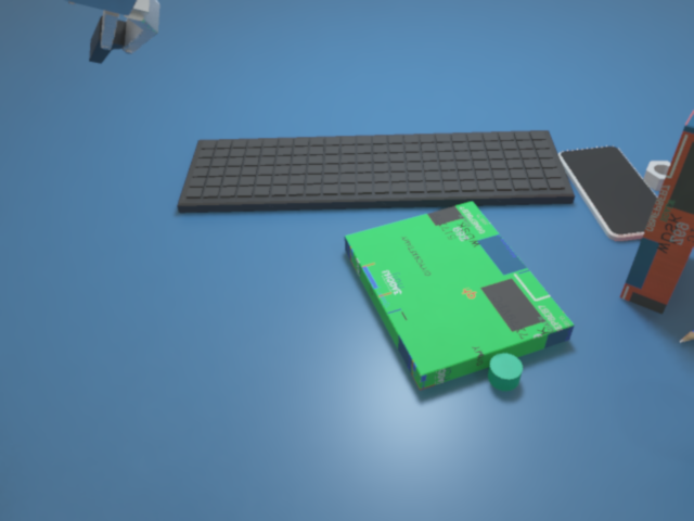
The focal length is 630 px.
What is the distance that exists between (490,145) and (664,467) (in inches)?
16.00

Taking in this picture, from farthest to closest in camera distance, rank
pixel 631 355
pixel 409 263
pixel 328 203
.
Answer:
pixel 328 203 > pixel 409 263 > pixel 631 355

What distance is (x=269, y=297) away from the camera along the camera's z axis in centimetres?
60.6

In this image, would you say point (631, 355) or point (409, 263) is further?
point (409, 263)

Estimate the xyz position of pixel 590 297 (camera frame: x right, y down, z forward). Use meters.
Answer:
(0.228, 0.035, 0.590)

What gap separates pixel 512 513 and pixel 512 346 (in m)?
0.137

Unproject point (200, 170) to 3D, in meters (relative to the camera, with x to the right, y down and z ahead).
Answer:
(-0.171, -0.104, 0.733)

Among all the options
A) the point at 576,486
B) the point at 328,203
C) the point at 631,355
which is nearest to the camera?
the point at 576,486

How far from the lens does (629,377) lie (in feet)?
1.723

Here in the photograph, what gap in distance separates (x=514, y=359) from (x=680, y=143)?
20.8 centimetres

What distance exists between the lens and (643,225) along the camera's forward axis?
648 millimetres

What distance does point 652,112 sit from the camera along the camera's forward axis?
81.6cm

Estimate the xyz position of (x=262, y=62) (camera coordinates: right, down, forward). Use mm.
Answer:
(-128, -301, 961)

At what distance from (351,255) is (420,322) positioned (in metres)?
0.114

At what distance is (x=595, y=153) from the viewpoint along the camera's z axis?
742 millimetres

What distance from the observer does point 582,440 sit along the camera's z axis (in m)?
0.485

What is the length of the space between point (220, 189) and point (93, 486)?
13.69 inches

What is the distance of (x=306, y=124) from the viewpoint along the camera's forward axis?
0.829 meters

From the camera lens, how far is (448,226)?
2.096ft

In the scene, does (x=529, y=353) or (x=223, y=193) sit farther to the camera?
(x=223, y=193)

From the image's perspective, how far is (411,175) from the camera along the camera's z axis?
711 mm

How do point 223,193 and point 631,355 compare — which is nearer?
point 631,355

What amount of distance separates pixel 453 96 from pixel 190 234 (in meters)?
0.417
